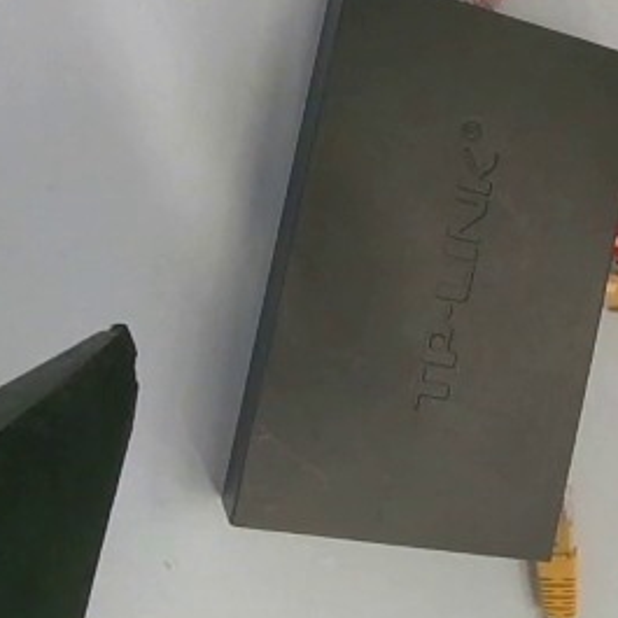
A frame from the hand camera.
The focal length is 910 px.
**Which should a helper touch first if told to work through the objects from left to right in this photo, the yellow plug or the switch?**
the switch

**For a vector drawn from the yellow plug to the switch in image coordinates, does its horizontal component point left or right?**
left

